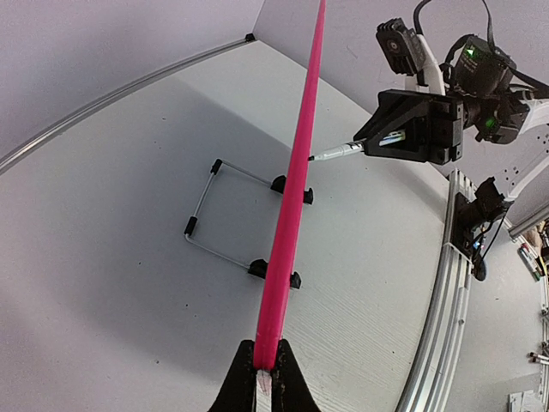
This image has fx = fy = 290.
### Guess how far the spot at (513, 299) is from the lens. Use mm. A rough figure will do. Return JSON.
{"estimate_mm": 562}

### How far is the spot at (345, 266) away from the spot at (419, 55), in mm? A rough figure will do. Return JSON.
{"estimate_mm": 334}

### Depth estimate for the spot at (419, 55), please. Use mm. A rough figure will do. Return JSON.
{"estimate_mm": 232}

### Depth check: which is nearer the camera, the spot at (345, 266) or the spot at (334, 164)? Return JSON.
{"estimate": "spot at (345, 266)"}

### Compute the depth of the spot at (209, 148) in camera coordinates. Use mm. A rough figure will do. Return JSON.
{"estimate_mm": 499}

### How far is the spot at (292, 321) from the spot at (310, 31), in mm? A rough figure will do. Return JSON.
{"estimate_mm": 750}

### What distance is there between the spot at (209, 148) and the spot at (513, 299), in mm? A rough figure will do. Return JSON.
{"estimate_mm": 846}

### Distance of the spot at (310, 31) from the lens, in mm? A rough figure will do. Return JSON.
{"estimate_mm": 739}

